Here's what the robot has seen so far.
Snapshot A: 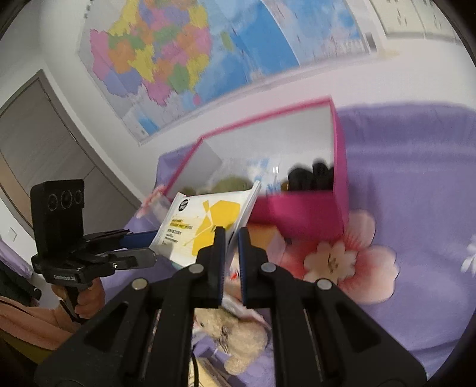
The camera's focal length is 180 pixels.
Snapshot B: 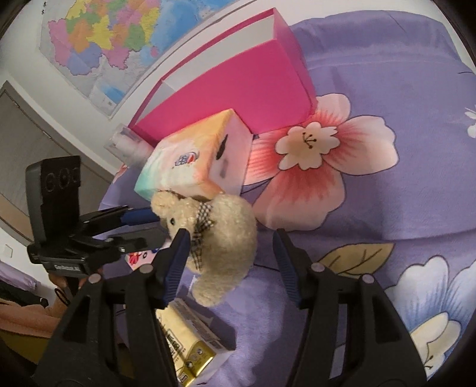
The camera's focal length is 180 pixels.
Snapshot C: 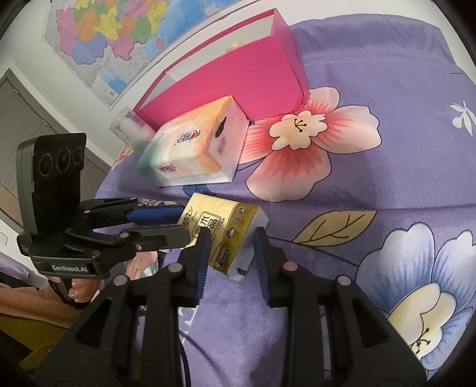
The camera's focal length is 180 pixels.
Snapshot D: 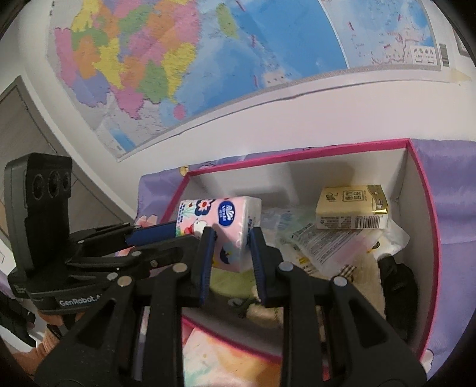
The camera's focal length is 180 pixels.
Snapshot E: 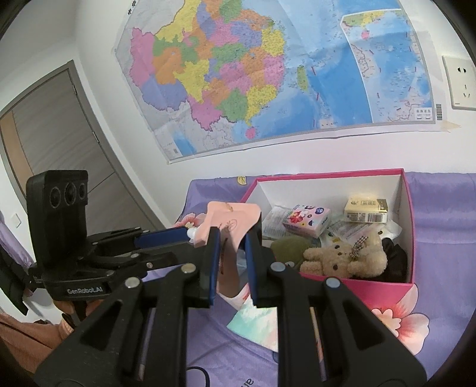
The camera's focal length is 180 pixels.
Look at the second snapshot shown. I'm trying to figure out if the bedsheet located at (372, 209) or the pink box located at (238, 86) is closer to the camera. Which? That would be the bedsheet.
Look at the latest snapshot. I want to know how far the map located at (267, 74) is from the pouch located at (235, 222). Close to 30.2 cm.
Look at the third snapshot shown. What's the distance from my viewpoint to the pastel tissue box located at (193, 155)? Looks like 15.7 cm.
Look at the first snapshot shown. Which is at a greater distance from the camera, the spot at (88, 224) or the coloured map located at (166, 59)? It's the spot at (88, 224).
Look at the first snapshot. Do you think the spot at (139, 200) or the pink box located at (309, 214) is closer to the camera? Going with the pink box located at (309, 214).
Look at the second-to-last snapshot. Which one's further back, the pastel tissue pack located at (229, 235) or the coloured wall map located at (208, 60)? I think the coloured wall map.
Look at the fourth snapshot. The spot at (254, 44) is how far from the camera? 16.3 cm, roughly.
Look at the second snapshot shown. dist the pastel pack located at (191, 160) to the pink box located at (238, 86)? ~8.0 cm
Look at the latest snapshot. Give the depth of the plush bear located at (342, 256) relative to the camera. It's 17.5 cm away.
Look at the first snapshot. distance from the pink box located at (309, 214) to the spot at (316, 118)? The distance is about 17.2 cm.
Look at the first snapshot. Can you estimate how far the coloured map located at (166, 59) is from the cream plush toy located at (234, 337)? Roughly 55.0 cm in a straight line.
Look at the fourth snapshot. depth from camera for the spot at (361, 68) That's 12.7 cm.
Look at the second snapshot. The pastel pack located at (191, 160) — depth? Looks like 15.0 cm.
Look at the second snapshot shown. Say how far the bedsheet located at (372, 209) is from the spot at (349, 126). Around 8.0 cm.
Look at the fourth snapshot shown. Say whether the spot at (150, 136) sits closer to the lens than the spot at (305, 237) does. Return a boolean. false
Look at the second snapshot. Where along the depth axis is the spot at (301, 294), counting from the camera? 6.4 cm, roughly.
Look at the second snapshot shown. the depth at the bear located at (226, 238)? About 11.1 cm.
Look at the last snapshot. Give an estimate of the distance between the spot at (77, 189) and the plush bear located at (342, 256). Close to 29.8 cm.
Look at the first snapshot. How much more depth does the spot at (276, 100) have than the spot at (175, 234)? I'd say 17.0 cm.
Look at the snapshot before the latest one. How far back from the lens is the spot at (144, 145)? It's 45.4 cm away.
